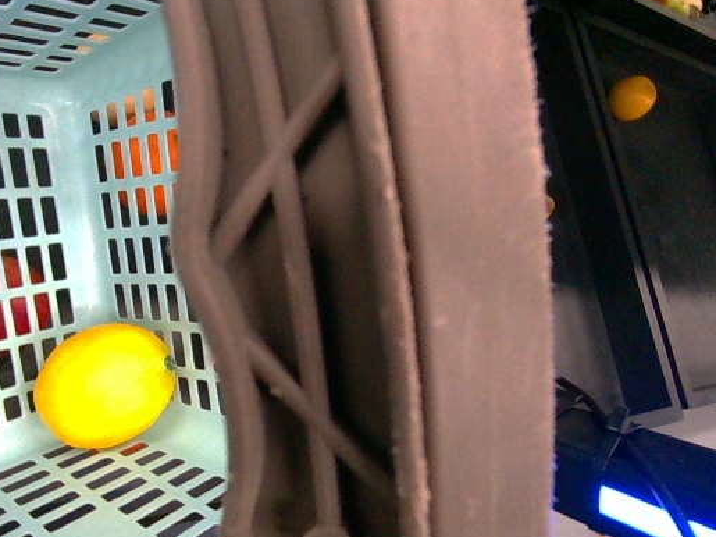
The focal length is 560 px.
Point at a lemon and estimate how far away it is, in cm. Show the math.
Position in the image: (106, 383)
Edges: (46, 424), (165, 345)
Apparent size = √((165 - 46)² + (424 - 345)²) = 143 px
Physical size ≈ 7.5 cm
Distance = focal length · physical size / apparent size = 560 · 7.5 / 143 = 29.4 cm
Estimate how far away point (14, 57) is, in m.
0.26
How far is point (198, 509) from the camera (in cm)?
26.3
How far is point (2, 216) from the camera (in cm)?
30.2
